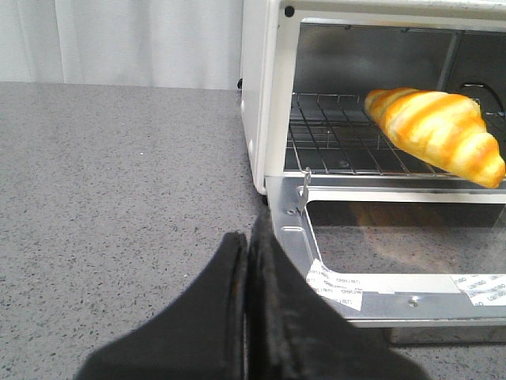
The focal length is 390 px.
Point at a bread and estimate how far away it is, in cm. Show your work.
Pixel: (436, 126)
Endpoints: (425, 160), (453, 94)
Size in the image = √((453 − 425)² + (160 − 94)²) = 72 px
Actual size ≈ 6.3 cm
Depth = focal length × actual size / size in the image = 390 × 6.3 / 72 = 34.1 cm
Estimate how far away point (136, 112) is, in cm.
60.3
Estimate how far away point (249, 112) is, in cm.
42.8
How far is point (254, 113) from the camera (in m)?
0.39
